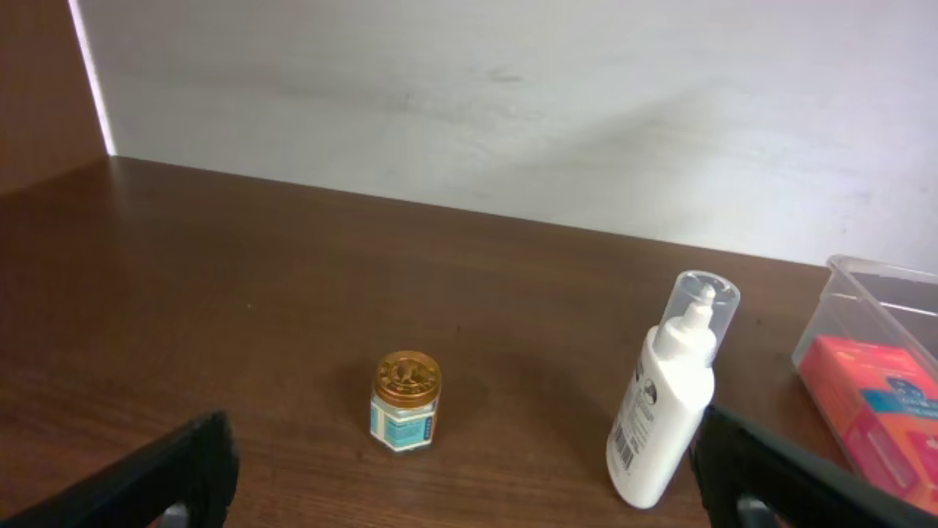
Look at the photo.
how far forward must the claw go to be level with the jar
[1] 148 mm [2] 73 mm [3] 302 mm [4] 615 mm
[1]
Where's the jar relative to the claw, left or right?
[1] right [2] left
[2]
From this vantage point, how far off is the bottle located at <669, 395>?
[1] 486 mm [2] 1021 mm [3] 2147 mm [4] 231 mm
[4]
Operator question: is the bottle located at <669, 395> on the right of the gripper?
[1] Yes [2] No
[1]
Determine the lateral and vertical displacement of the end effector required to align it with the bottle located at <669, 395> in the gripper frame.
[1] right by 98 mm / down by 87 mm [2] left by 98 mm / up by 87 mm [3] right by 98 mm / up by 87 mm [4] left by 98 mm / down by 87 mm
[1]
